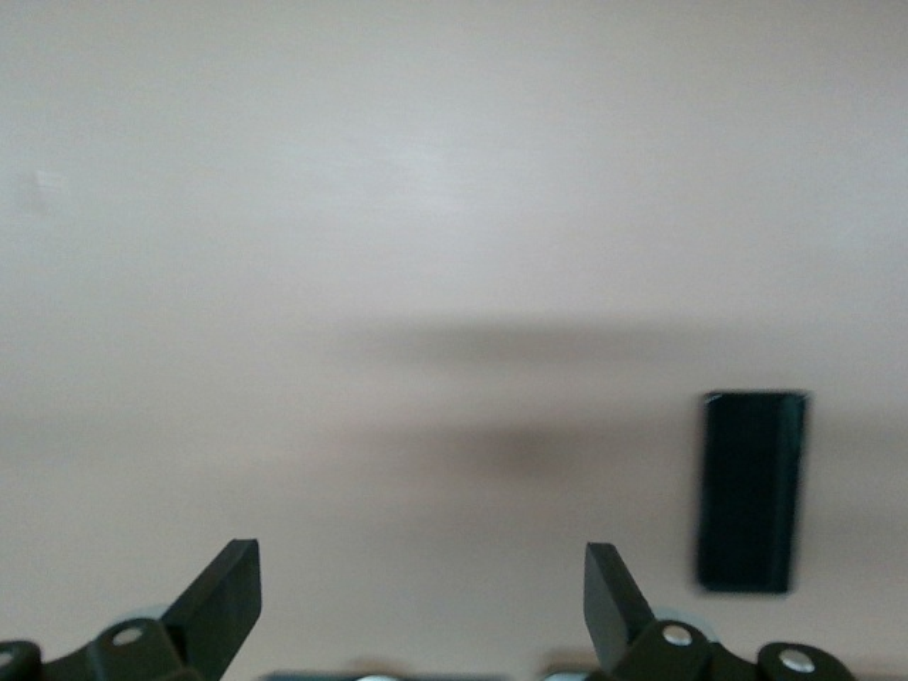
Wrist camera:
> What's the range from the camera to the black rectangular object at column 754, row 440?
399 mm, roughly.
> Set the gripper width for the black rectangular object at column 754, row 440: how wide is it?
71 mm wide.
